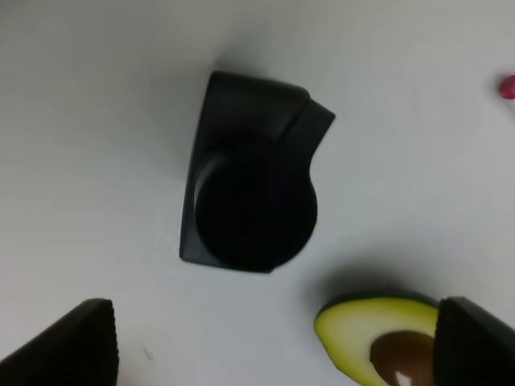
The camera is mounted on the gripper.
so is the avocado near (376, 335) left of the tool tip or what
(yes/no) No.
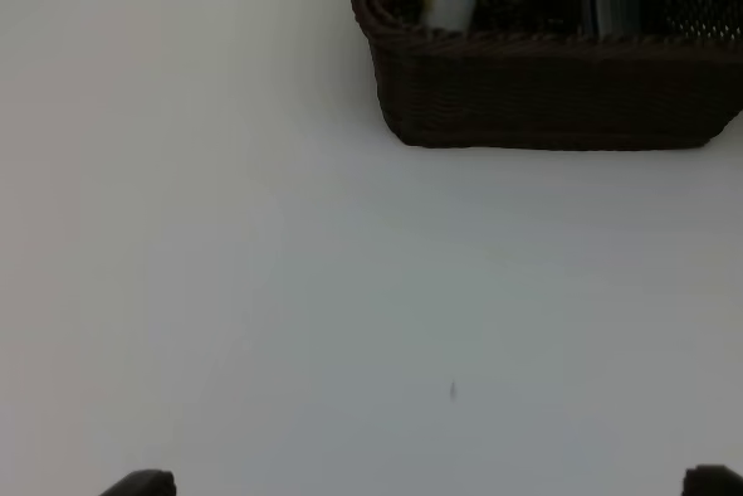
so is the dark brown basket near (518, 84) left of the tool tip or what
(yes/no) No.
